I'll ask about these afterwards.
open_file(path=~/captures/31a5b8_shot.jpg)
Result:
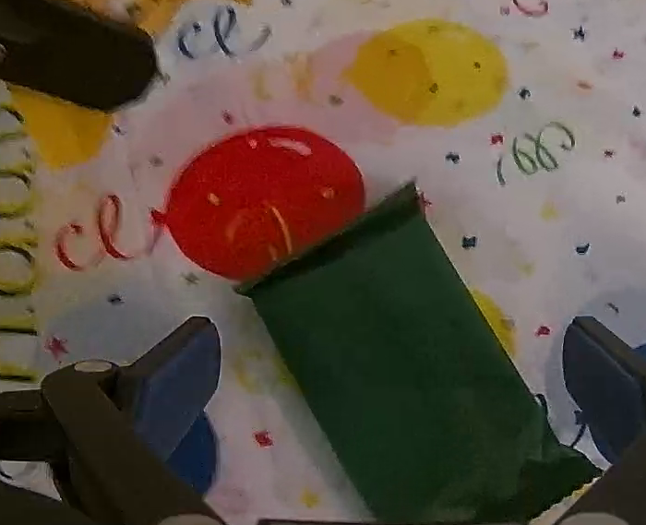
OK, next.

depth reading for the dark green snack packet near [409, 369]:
15.7 cm.
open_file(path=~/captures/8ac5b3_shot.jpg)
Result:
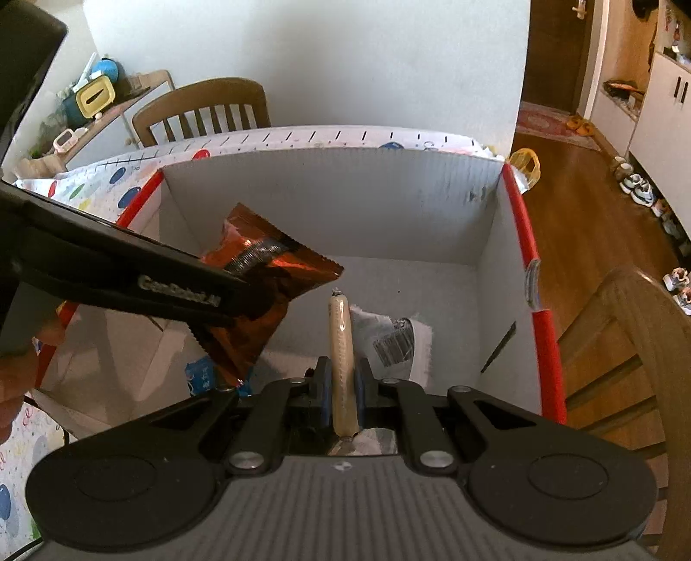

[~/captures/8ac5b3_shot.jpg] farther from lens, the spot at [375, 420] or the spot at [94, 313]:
The spot at [94, 313].
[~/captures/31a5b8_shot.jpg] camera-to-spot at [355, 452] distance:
15.6 cm.
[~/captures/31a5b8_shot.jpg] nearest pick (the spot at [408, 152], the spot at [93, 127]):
The spot at [93, 127].
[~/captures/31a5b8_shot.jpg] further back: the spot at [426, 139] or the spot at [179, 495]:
The spot at [426, 139].
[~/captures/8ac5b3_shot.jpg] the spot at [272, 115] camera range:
104.9 cm.
